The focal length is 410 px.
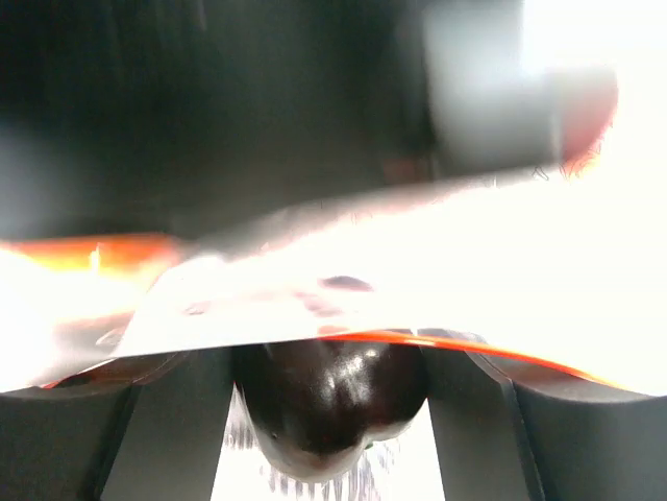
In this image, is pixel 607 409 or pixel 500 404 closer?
pixel 607 409

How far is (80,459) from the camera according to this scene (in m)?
0.050

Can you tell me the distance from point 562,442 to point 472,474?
3.0 centimetres

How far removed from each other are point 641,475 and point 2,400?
61 mm

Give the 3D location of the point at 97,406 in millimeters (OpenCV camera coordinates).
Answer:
(-30, 19, 51)

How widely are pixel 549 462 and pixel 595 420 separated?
0.045ft

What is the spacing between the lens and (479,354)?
0.091m

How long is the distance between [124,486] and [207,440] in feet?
0.096

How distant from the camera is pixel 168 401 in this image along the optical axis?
0.070 metres

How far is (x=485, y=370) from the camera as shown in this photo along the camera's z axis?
81 millimetres

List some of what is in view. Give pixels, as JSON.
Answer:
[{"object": "strip", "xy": [490, 350]}]

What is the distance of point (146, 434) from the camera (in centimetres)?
6.0

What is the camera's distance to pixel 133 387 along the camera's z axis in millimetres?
68

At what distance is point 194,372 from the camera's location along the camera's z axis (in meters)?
0.086

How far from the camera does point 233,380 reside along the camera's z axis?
4.33 inches

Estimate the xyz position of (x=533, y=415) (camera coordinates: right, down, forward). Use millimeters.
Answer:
(26, 21, 53)
